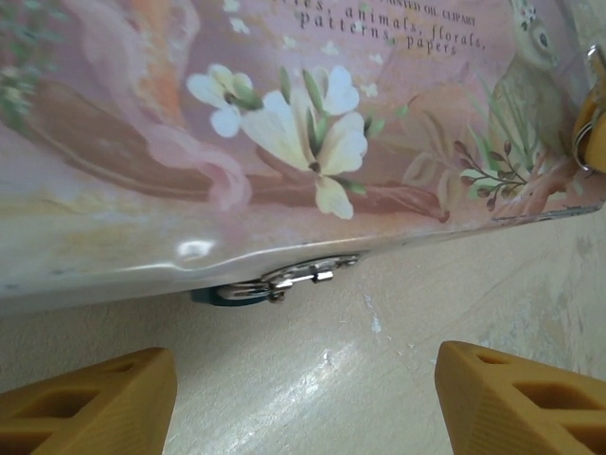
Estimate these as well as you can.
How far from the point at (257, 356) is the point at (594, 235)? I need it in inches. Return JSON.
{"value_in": 11.5}
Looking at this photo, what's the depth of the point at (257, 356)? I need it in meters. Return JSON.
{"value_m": 0.145}
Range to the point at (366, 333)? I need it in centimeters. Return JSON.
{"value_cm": 17.2}
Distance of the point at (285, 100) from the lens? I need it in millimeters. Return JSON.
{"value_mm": 69}
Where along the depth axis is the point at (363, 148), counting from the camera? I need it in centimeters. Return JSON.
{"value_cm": 7.6}
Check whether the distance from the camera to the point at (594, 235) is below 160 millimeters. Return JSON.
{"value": false}
